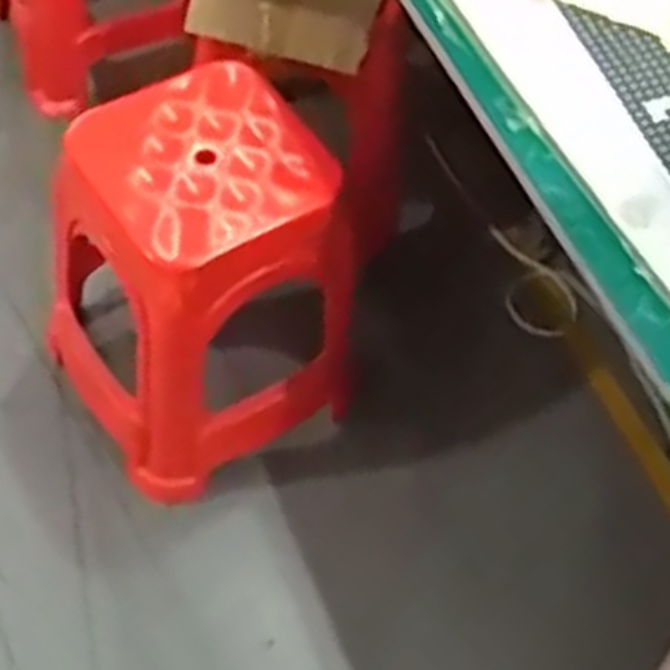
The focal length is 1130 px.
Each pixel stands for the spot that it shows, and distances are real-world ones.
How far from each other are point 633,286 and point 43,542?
3.067 feet

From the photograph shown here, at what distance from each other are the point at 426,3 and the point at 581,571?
0.838m

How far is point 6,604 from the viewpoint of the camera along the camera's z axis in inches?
58.60

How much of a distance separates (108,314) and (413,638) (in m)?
0.671

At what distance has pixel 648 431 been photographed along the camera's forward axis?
1.676m

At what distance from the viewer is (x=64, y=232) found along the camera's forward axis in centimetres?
142.2

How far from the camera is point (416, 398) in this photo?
5.849 feet

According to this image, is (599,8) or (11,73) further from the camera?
(11,73)

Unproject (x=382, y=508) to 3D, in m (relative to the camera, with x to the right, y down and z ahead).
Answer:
(0.066, 0.244, 1.607)

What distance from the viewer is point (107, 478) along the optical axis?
5.323ft

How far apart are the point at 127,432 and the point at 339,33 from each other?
0.613 metres

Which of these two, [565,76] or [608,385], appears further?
[608,385]

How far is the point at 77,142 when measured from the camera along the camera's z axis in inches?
53.96

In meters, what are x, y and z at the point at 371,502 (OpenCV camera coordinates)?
(0.052, 0.235, 1.608)

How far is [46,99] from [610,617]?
1266 millimetres

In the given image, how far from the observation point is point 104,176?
4.359ft

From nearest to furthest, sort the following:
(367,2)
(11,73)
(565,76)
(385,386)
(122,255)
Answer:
1. (565,76)
2. (122,255)
3. (367,2)
4. (385,386)
5. (11,73)

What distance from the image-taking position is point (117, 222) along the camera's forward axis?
1.305 metres

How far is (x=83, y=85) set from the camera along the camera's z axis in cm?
198.6

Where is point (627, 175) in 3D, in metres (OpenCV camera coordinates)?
(0.263, -0.144, 1.019)

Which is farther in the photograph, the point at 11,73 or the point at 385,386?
the point at 11,73

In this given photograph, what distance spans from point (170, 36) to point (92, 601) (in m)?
0.974

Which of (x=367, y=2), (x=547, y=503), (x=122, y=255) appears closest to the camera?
(x=122, y=255)
